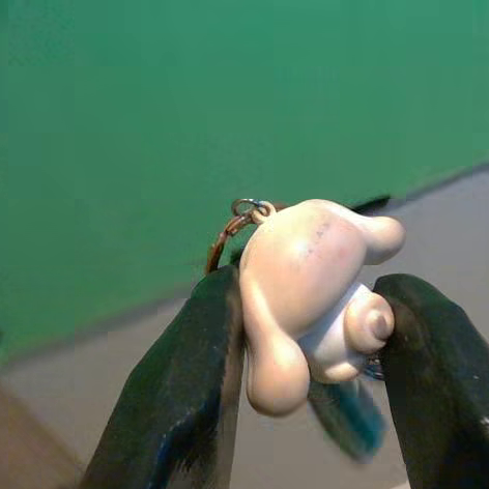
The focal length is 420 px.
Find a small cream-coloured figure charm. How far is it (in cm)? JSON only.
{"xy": [313, 321], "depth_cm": 8.2}
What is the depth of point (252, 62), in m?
0.32
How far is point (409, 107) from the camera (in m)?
0.38
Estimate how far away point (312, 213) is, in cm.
9.0
